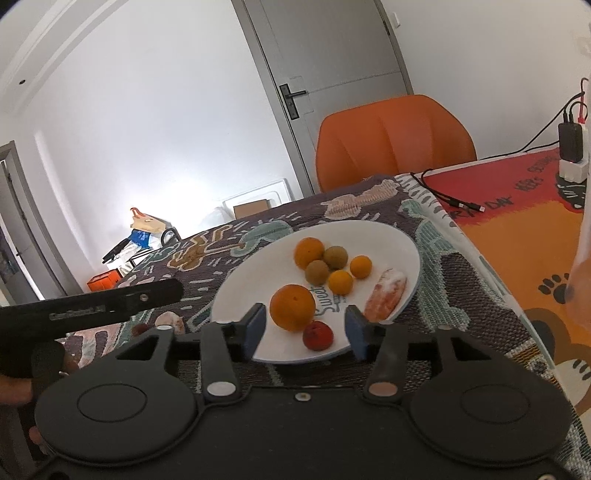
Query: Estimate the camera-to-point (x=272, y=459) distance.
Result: approx. 3.7 centimeters
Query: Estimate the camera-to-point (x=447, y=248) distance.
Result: approx. 25.6 centimeters
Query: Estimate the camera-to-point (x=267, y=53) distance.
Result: approx. 140.0 centimeters
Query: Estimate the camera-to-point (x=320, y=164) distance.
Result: approx. 74.1 centimeters
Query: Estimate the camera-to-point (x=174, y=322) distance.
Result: approx. 29.4 centimeters
